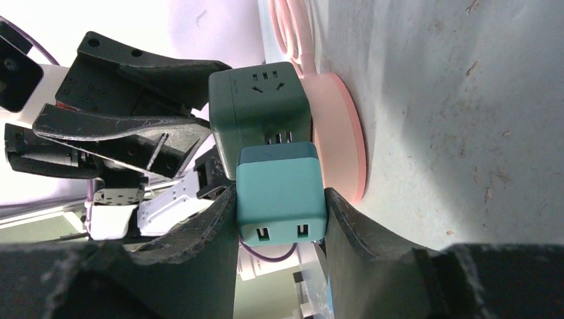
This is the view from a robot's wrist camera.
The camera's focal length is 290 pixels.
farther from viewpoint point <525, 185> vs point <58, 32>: Point <58, 32>
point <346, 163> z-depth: 16.7 cm
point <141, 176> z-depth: 35.0 cm
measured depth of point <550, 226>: 7.1 cm
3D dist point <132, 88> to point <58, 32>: 48.7 cm
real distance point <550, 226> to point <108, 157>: 24.4 cm
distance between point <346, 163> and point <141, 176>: 28.0 cm
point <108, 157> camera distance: 21.3 cm
